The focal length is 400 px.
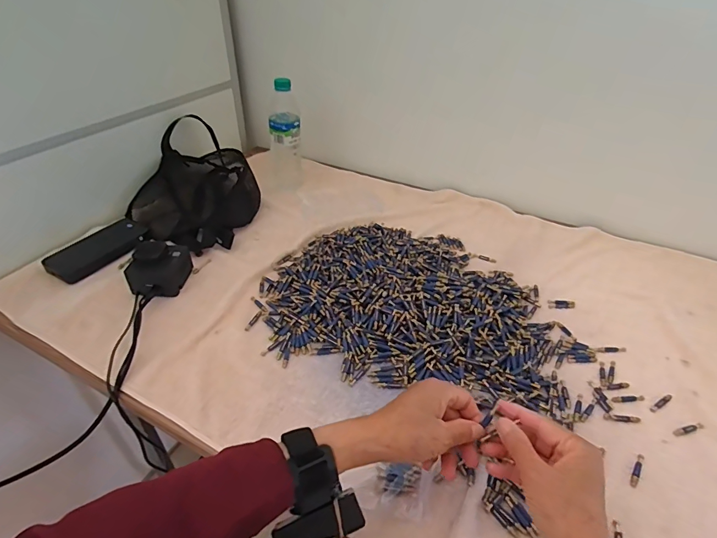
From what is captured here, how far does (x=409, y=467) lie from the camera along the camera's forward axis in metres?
0.414

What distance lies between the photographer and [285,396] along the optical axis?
477 mm

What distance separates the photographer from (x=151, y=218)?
776 mm

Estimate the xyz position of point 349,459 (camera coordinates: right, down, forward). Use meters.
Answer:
(-0.007, 0.150, 0.313)

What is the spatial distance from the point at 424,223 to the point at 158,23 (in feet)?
1.992

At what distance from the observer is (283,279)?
636mm

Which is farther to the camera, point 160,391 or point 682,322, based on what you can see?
point 682,322

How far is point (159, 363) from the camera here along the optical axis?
50.3 cm

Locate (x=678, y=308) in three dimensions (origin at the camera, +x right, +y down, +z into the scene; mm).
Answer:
(493, 61, 610)

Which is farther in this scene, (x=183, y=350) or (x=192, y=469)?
(x=183, y=350)

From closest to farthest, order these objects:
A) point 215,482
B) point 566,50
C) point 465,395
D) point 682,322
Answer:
1. point 215,482
2. point 465,395
3. point 682,322
4. point 566,50

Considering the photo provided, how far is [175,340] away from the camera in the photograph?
532mm

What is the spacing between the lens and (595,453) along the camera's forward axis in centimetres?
31.8

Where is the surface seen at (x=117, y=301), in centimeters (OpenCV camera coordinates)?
(-34.5, 4.6, 56.8)

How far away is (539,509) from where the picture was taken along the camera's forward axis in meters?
0.306

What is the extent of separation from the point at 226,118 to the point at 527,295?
31.00 inches

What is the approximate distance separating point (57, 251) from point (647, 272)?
99.7cm

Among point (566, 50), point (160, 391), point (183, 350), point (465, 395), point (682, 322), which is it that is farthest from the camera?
point (566, 50)

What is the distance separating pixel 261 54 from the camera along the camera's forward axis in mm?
972

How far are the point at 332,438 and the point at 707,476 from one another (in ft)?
1.342

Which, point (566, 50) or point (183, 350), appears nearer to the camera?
point (183, 350)

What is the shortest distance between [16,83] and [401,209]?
619mm

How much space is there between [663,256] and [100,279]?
0.969 metres
